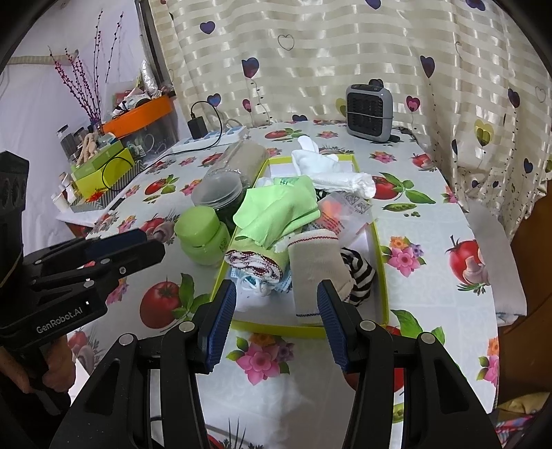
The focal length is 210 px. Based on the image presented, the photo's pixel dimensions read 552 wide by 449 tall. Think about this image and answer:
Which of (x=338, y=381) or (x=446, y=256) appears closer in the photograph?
(x=338, y=381)

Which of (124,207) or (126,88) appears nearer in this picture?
(124,207)

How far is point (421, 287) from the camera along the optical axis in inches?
6.91

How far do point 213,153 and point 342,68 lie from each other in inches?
17.04

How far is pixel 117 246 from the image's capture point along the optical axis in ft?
0.47

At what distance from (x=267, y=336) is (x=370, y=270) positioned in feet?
0.36

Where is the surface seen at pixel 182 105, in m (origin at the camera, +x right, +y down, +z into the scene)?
(-0.340, -0.465, 0.631)

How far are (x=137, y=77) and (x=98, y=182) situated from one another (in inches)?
16.62

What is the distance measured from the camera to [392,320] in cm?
16.2

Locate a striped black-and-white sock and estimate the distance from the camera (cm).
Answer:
[361,273], 17.5 cm

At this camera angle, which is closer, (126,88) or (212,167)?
(212,167)

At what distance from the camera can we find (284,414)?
123 millimetres

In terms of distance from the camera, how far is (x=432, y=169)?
307mm

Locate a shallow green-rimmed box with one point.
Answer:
(381, 256)

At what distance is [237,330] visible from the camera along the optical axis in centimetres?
18.7

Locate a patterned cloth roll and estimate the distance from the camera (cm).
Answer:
[255, 263], 17.8 cm

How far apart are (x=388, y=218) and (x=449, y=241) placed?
9.2 centimetres

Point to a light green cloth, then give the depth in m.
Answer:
[276, 211], 0.172 m

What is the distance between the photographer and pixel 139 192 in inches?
18.42

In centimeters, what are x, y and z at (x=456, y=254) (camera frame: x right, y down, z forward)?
(22.1, 2.7, 18.7)

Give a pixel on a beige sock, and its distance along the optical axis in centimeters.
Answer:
(312,273), 15.4 centimeters

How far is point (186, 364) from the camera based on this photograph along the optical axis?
2.26 inches
